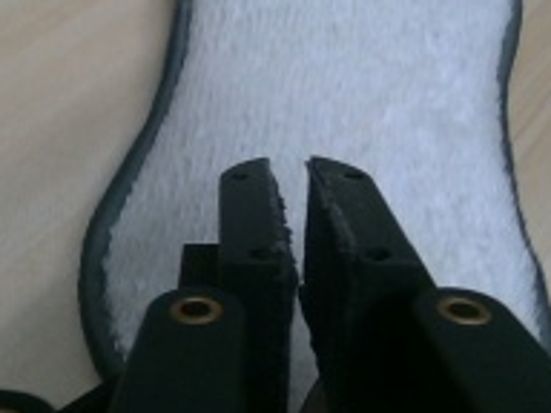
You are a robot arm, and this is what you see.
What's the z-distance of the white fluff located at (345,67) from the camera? 15.9 cm.
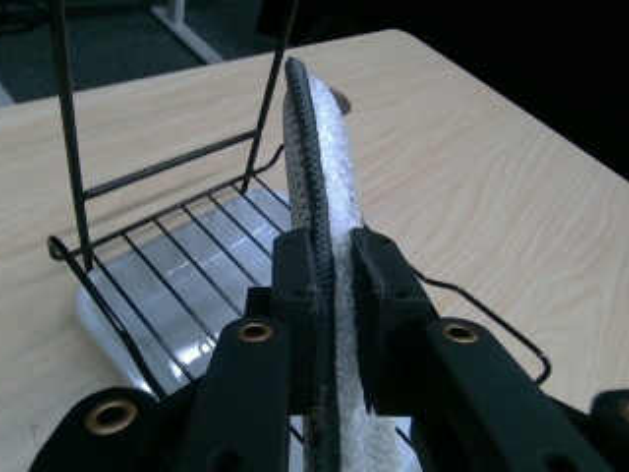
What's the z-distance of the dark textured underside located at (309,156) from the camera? 12.5 cm.
